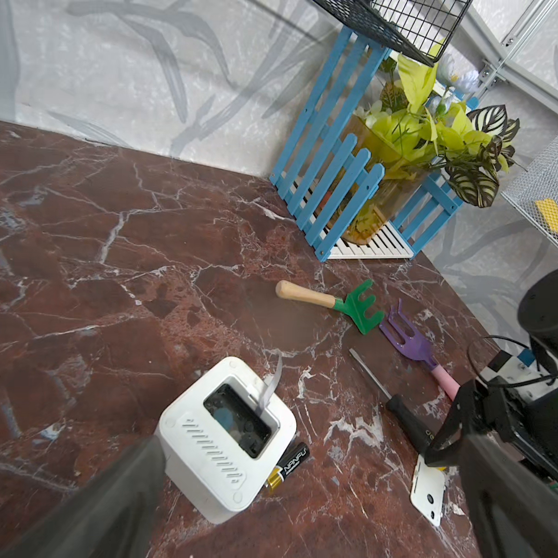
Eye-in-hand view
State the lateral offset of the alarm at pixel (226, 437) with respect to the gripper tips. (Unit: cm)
left 6.2
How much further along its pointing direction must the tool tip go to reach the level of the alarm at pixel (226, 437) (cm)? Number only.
9.5
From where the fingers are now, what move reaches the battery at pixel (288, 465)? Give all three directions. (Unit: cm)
left 1.9, then down 16.7, then forward 10.9
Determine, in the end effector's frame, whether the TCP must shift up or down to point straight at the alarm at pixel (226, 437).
down
